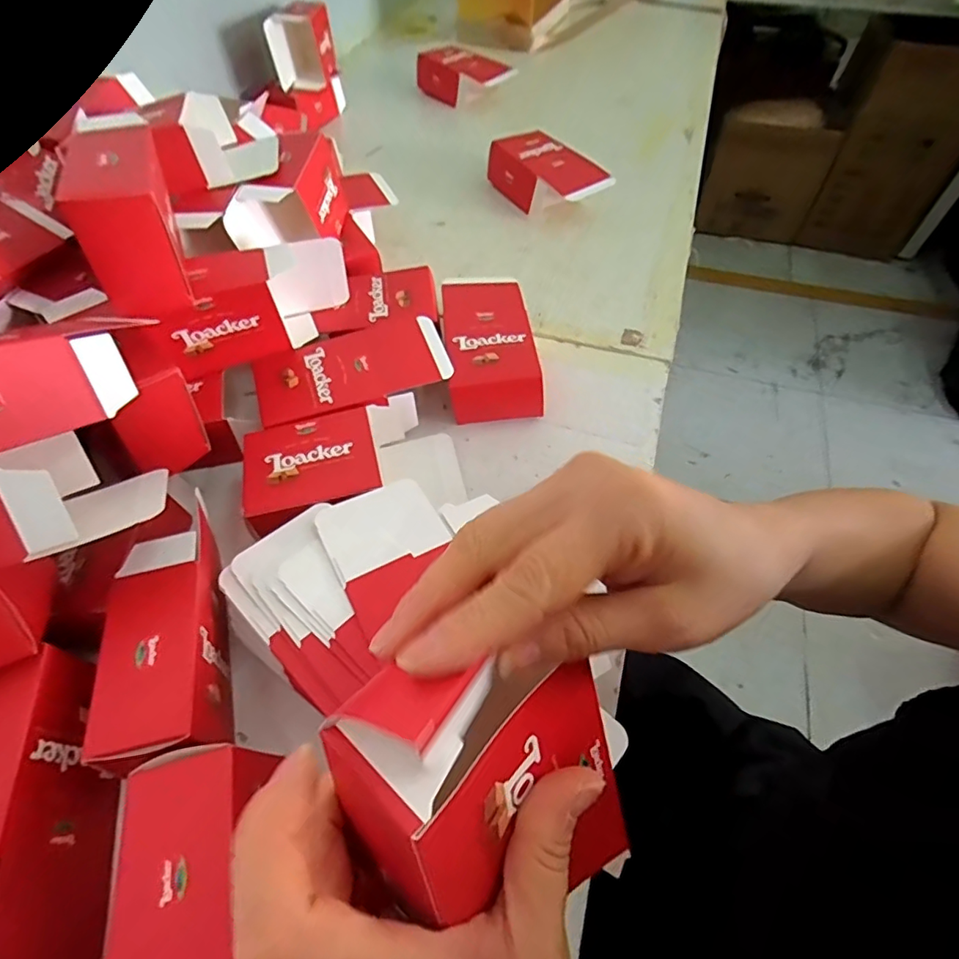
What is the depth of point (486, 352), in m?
0.49
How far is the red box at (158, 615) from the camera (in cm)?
32.4
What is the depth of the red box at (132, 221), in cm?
36.8
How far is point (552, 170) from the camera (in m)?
0.67
